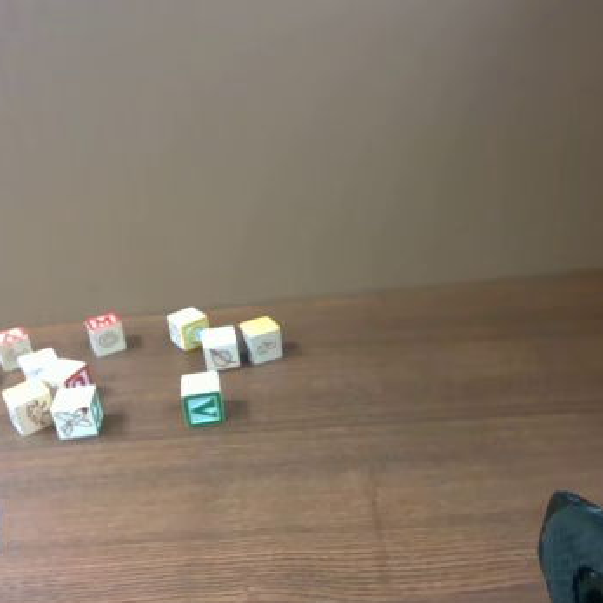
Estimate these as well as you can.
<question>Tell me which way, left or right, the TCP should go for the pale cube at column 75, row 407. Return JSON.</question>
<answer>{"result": "left"}</answer>
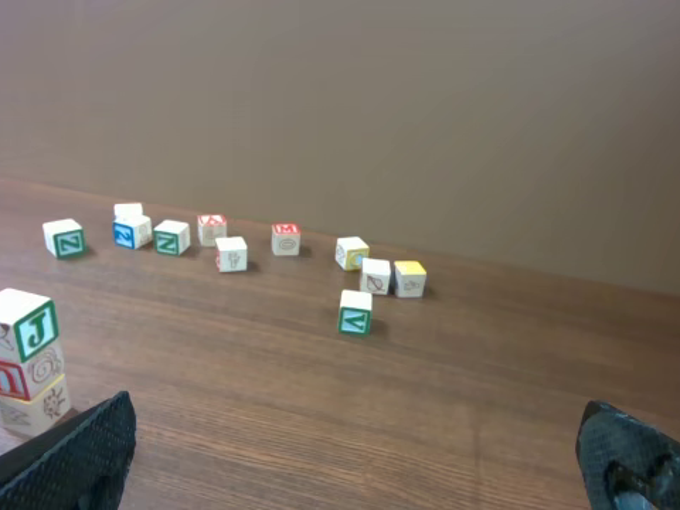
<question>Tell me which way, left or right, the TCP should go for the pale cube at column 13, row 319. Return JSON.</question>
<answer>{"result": "left"}</answer>
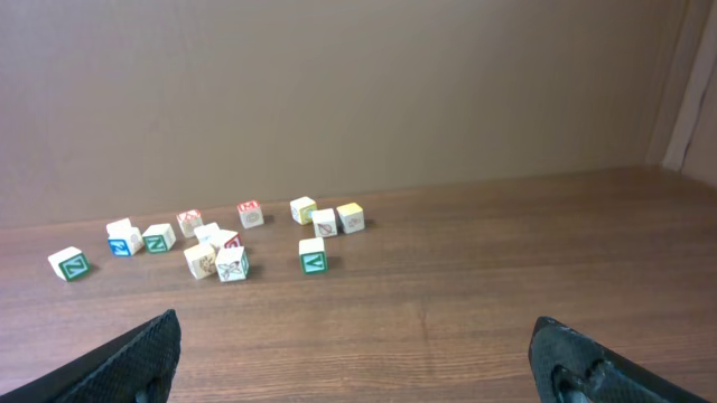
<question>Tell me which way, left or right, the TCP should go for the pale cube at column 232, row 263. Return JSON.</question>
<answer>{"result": "left"}</answer>
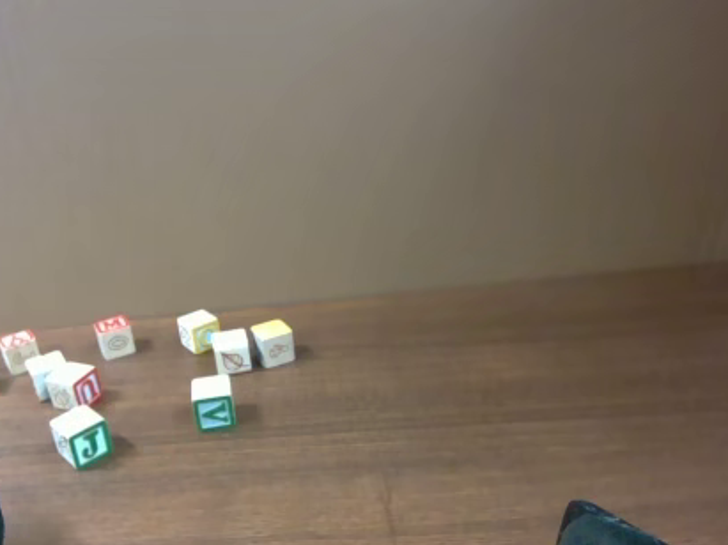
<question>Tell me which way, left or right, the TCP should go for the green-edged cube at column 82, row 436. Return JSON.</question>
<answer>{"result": "left"}</answer>
